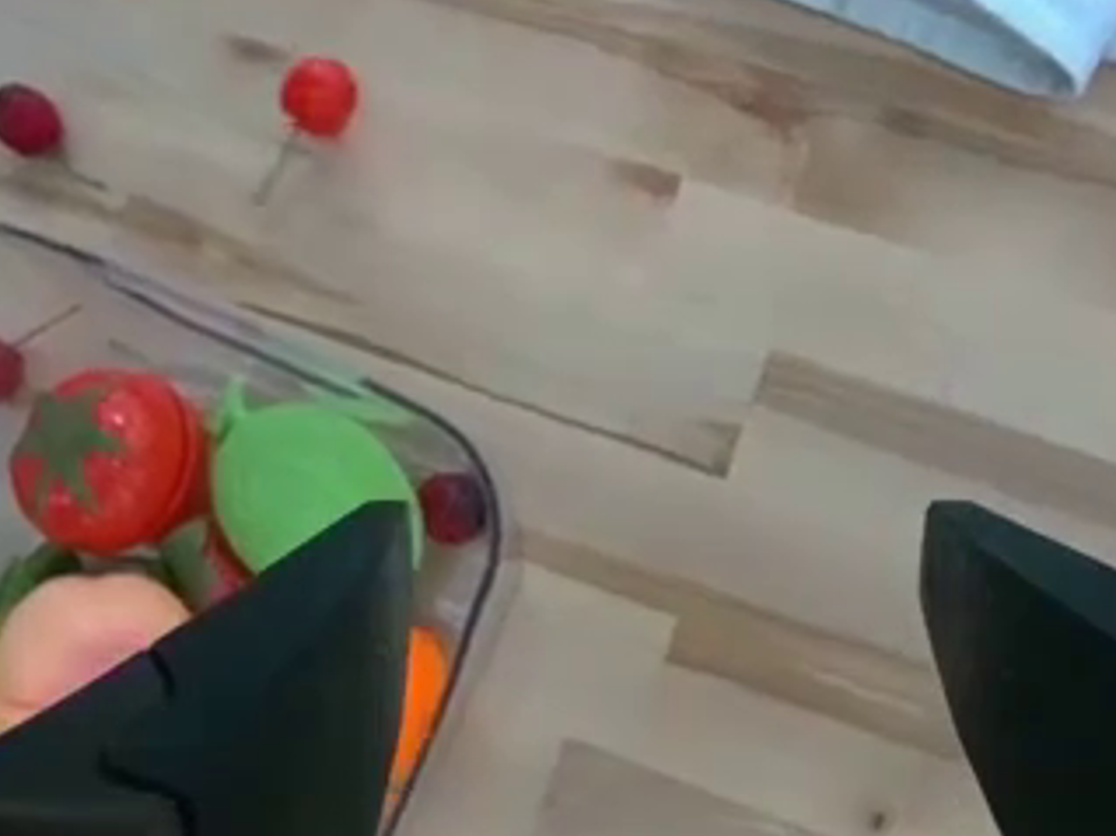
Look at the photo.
depth of the red tomato at pixel (110, 449) (mm): 315
the red tomato at pixel (110, 449)_width (mm): 52
depth to the lime-green fruit at pixel (302, 463) (mm): 316
